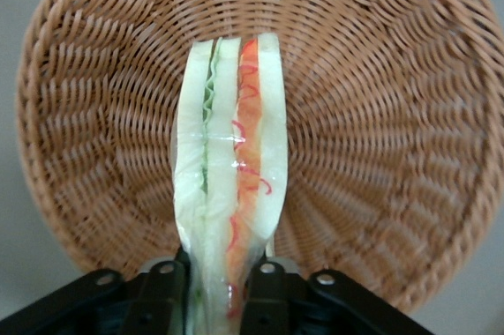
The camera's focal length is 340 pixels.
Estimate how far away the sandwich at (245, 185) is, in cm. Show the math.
True size: about 4.8 cm
Opposite edges: (174, 187), (286, 185)
Apparent size = sqrt((286 - 174)^2 + (187 - 185)^2) = 112 px
Distance = focal length * true size / apparent size = 340 * 4.8 / 112 = 14.6 cm
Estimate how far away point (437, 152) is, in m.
0.22
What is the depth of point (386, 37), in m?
0.22
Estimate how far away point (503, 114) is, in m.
0.18
